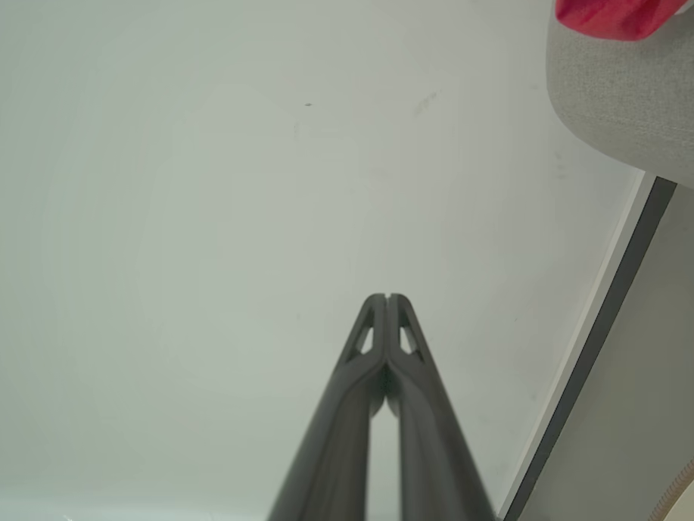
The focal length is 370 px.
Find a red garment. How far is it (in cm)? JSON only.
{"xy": [613, 8], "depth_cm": 18.8}
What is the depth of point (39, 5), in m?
0.43
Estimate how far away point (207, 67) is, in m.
0.48
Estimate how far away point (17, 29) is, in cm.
43.9
